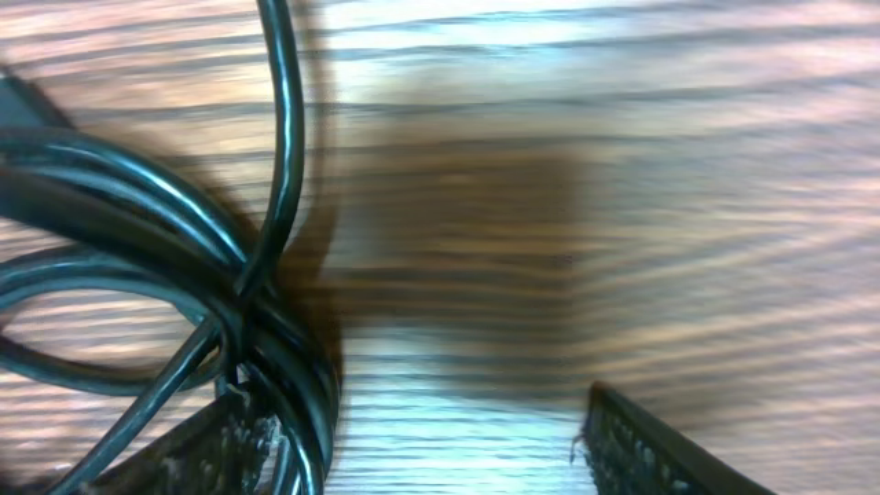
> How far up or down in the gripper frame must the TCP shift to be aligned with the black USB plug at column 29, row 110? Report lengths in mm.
up: 59mm
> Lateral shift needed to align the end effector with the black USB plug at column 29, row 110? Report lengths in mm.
left: 81mm
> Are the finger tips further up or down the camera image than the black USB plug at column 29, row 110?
down
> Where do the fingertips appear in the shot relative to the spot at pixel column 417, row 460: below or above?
above
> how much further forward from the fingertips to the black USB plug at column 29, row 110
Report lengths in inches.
approximately 0.7in
